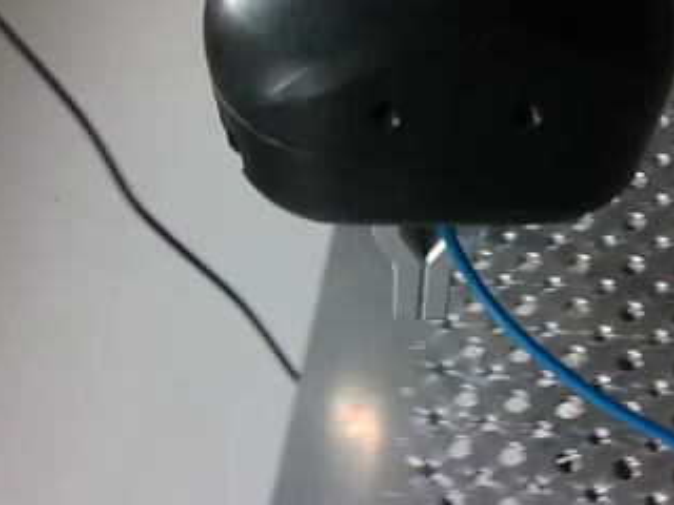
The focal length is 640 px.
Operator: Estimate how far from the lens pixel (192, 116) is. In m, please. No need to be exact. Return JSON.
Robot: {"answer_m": 0.38}
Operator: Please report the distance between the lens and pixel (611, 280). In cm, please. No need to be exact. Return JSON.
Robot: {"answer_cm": 25}
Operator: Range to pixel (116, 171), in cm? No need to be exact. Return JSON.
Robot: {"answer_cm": 37}
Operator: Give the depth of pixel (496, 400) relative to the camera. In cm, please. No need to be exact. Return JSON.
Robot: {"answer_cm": 25}
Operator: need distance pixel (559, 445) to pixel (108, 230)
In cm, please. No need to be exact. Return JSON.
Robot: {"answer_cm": 26}
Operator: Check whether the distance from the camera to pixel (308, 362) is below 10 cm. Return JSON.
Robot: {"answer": false}
